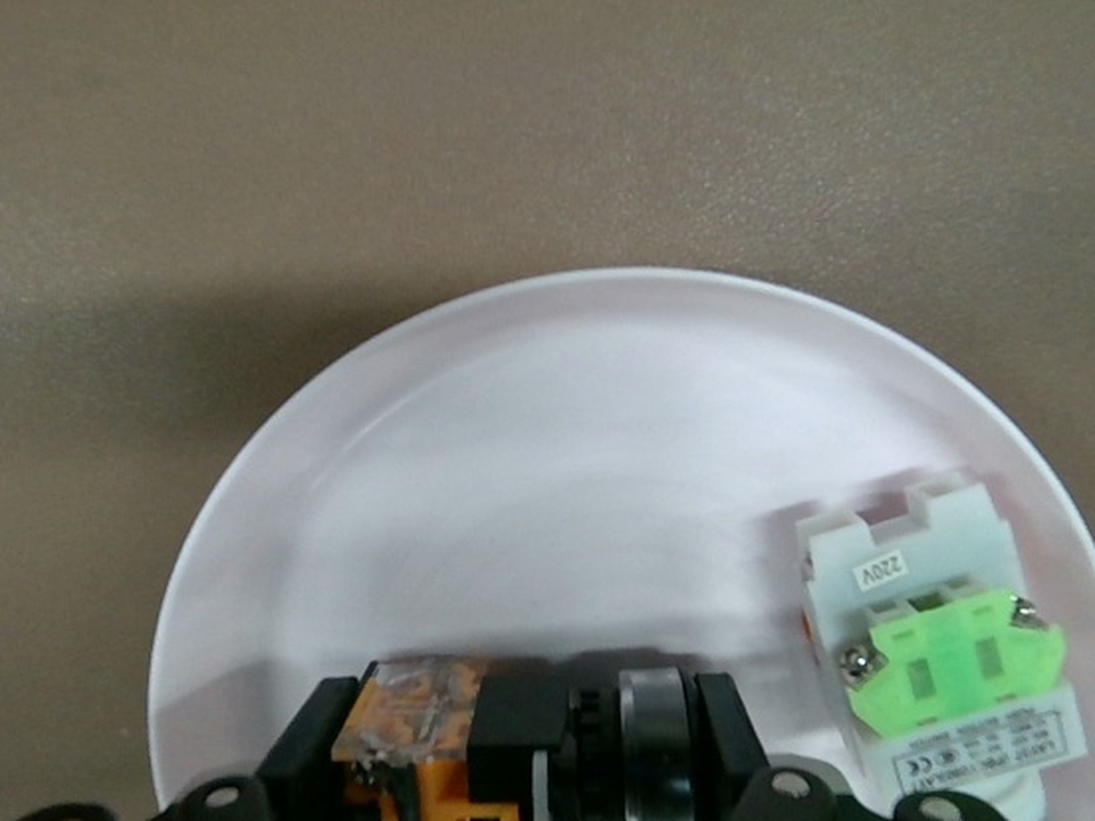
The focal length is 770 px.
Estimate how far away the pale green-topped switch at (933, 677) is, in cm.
13.1
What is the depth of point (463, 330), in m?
0.138
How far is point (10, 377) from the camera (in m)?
0.153
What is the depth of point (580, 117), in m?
0.142
